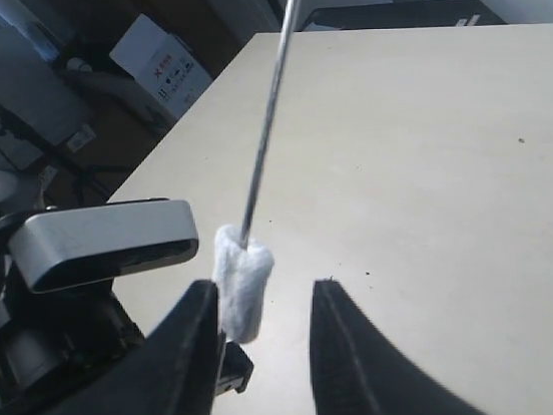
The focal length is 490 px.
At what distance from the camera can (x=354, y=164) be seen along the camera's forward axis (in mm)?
631

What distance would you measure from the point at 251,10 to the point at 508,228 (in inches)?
64.23

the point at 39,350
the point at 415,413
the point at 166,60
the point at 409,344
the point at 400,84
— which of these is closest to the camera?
the point at 415,413

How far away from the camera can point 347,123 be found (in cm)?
69.2

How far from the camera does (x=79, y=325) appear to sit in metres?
0.228

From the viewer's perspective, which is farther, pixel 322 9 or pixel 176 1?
pixel 176 1

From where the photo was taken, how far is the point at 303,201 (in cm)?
63.9

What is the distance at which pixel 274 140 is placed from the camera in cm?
76.3

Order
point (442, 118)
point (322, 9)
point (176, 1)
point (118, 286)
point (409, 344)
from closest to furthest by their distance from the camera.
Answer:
point (409, 344) → point (442, 118) → point (118, 286) → point (322, 9) → point (176, 1)

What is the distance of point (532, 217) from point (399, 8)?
885mm

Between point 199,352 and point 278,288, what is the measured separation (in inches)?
19.09

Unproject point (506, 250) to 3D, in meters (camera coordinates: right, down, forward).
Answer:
(0.206, 0.038, 0.453)

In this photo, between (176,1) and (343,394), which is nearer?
(343,394)

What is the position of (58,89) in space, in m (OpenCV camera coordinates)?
(-0.854, -0.462, 1.913)

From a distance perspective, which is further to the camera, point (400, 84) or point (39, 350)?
point (400, 84)

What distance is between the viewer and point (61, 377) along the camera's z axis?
0.702ft

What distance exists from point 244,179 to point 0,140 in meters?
1.256

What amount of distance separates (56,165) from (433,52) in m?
1.484

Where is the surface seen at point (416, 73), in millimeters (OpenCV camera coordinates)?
(192, -184, 678)

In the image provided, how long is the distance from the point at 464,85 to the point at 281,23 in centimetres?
63.9

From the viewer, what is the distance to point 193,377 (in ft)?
0.284

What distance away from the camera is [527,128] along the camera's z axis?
0.523 meters

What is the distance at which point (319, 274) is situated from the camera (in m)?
0.552
